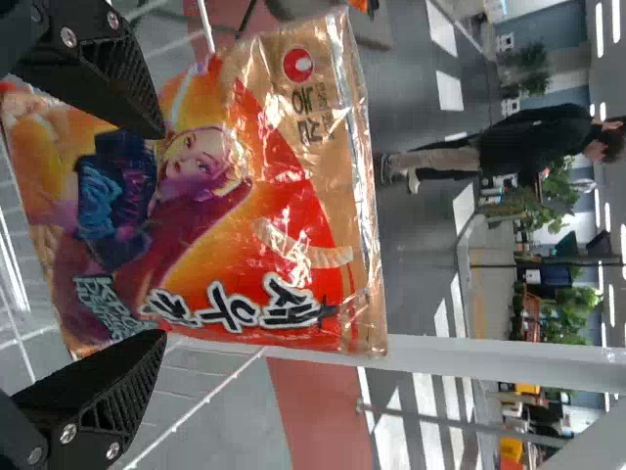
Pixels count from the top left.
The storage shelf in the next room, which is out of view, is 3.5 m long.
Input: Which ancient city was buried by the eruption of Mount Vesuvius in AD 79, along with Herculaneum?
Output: Pompeii was buried by that eruption.
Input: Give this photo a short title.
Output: Snack Bag at the Gripper
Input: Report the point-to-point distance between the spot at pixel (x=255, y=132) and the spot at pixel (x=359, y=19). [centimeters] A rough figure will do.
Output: 110 centimetres or so.
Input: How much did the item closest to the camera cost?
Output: I can't tell its price from the photo.
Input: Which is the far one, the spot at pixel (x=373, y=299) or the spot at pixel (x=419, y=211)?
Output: I'd go with the spot at pixel (x=419, y=211).
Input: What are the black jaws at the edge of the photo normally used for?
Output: They are used for gripping and holding objects.
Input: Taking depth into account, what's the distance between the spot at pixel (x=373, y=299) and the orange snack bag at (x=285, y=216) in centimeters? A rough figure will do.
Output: approx 6 centimetres
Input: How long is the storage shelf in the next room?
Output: 3.5 m
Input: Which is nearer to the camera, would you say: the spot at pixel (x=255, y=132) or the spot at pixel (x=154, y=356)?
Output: That's the spot at pixel (x=154, y=356).
